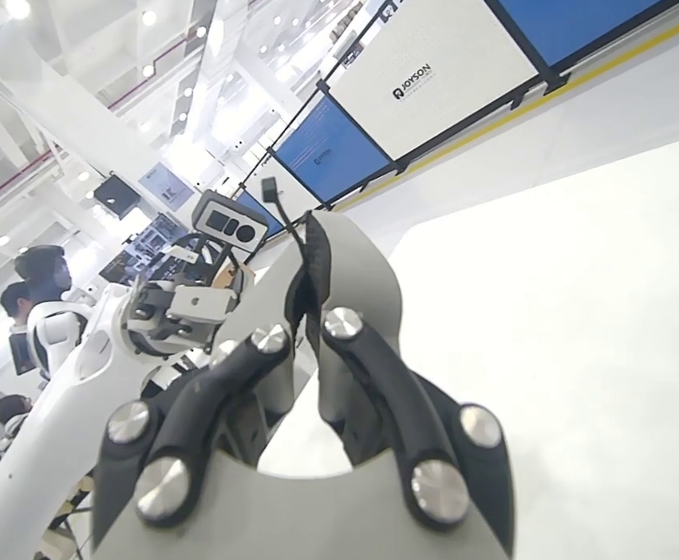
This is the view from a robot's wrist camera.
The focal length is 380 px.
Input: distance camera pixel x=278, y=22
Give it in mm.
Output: It's 5321 mm away.
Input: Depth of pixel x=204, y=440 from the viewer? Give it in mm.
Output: 68 mm, roughly.
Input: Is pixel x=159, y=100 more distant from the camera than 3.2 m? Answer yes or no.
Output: Yes.
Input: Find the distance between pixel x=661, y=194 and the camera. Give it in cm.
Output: The depth is 39.2 cm.
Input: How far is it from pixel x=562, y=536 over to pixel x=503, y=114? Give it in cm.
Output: That's roughly 270.9 cm.
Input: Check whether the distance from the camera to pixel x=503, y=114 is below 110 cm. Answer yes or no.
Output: No.
